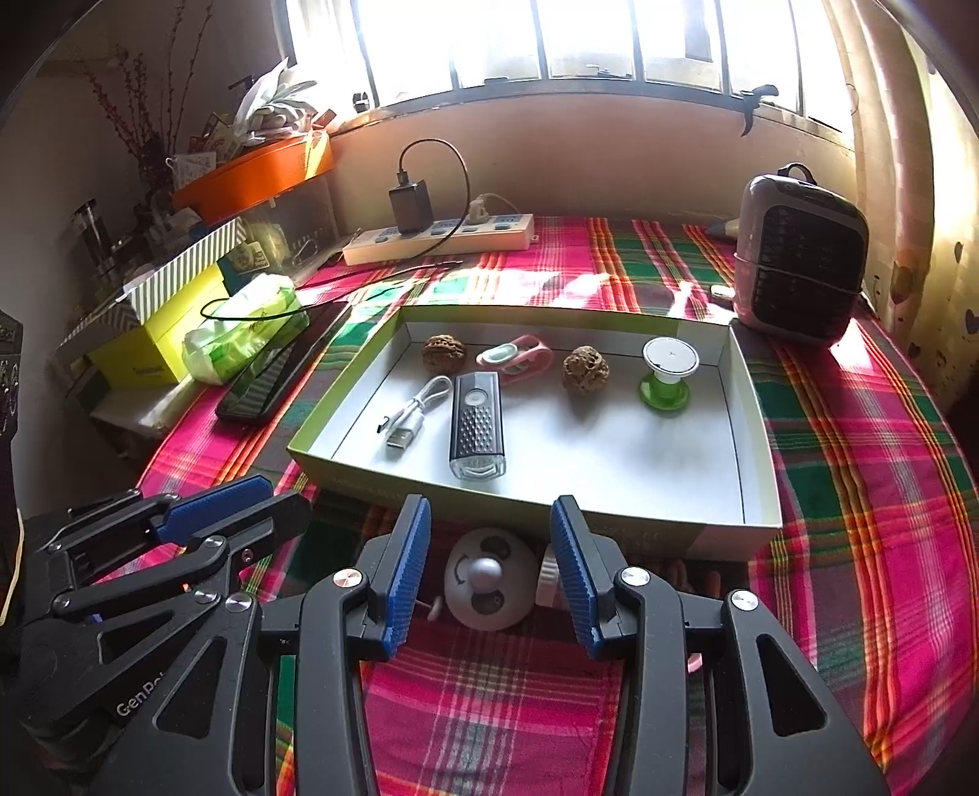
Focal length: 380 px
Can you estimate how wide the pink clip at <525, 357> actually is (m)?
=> 0.025
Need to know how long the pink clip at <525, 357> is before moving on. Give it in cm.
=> 3.9
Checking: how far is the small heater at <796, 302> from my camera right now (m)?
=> 0.207
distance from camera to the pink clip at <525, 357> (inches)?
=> 9.2
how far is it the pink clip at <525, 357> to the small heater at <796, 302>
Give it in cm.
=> 22.1
